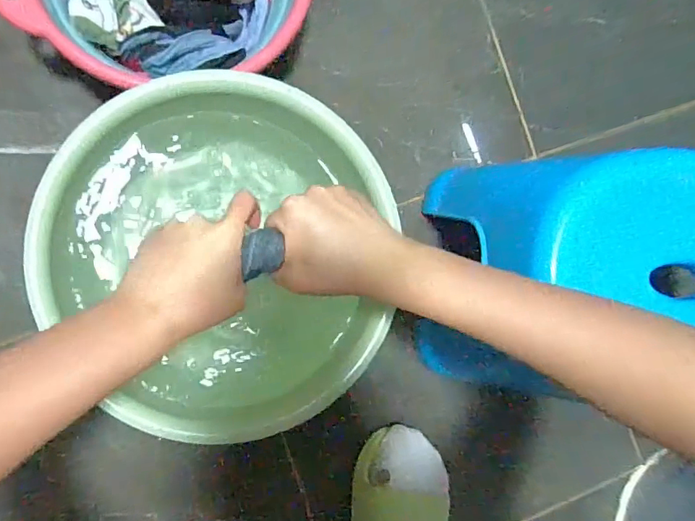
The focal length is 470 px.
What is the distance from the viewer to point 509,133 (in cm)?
60.8

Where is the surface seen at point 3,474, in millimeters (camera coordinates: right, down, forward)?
(-158, 98, 196)

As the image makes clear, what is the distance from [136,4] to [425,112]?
0.342m

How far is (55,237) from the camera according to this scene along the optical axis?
0.361 meters

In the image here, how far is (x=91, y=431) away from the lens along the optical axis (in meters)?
0.496

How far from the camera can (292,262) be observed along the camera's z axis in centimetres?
31.7

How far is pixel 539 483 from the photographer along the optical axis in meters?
0.613

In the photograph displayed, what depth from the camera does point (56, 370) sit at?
8.66 inches

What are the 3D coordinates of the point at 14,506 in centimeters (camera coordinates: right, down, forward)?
(-34.8, 25.8, 45.0)

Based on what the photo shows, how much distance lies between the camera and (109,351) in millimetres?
240

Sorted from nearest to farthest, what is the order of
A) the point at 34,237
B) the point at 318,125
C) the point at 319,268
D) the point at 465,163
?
1. the point at 319,268
2. the point at 34,237
3. the point at 318,125
4. the point at 465,163

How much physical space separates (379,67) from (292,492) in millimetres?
503

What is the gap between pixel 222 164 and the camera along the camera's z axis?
47.9 centimetres

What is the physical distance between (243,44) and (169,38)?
0.085m

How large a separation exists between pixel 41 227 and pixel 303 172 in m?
0.259

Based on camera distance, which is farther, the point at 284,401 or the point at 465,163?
the point at 465,163

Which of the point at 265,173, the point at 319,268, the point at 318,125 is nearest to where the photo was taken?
the point at 319,268

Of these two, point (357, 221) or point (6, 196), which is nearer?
point (357, 221)

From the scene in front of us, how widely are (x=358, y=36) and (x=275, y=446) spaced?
49.4 cm

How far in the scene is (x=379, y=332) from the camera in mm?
426

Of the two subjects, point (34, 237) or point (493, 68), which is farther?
point (493, 68)

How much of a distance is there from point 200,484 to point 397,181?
1.360ft

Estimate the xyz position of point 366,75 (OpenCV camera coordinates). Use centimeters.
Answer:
(2.0, -21.8, 55.7)
